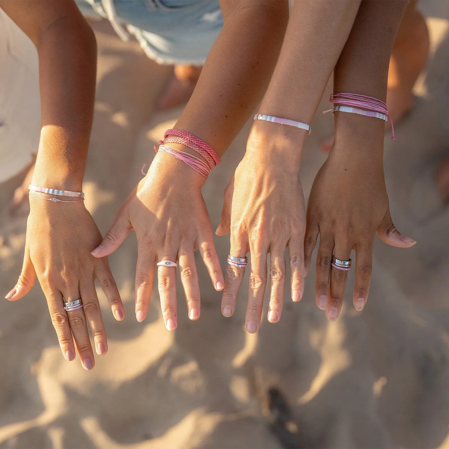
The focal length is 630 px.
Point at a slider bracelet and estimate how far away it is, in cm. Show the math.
Location: (56, 193)
Opposite edges: (28, 189), (84, 198)
Span in pixels = sqrt((84 - 28)**2 + (198 - 189)**2) = 57 px
Real span ~ 5.7 cm
Distance = focal length * real span / span in pixels = 630 * 5.7 / 57 = 63.0 cm
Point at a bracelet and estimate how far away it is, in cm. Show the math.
Location: (284, 121)
Opposite edges: (254, 115), (311, 128)
Span in pixels = sqrt((311 - 254)**2 + (128 - 115)**2) = 58 px
Real span ~ 5.5 cm
Distance = focal length * real span / span in pixels = 630 * 5.5 / 58 = 59.7 cm
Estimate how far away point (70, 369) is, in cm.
75.5
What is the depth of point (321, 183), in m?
0.631
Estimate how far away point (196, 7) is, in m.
0.741
